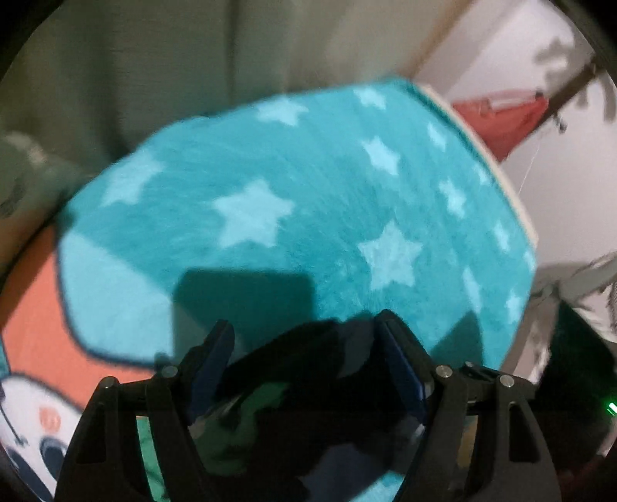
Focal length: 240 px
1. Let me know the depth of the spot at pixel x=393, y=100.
Approx. 0.271 m.
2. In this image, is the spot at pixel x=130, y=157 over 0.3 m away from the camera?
No.
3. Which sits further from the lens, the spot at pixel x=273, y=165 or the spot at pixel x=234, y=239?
The spot at pixel x=273, y=165.
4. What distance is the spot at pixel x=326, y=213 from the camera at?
Approx. 0.181 m.
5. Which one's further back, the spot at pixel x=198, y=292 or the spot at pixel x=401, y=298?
The spot at pixel x=401, y=298.
